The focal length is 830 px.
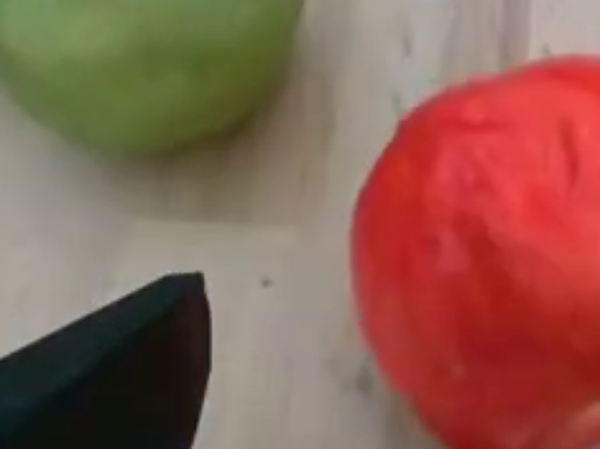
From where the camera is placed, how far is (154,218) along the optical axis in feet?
0.707

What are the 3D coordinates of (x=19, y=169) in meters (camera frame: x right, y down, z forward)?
(-0.072, -0.015, 0.228)

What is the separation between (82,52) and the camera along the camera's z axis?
0.549 feet

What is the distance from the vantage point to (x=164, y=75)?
0.566 ft

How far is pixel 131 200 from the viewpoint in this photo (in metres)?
0.219

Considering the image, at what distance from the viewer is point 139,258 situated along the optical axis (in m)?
0.213

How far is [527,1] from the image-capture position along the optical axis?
21.3 centimetres

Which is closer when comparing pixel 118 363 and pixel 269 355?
pixel 118 363

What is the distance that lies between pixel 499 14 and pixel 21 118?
0.432ft

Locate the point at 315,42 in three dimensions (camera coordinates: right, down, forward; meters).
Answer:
(0.005, -0.050, 0.223)

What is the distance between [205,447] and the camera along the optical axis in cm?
19.4

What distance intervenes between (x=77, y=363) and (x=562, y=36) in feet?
0.548

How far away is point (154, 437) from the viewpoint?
0.094 metres

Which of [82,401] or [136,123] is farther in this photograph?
[136,123]

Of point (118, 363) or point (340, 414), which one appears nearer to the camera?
point (118, 363)

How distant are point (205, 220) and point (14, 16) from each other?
6.7 cm

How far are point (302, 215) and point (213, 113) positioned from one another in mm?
37

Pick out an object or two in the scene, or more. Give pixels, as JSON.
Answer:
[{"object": "red fruit", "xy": [573, 261]}]
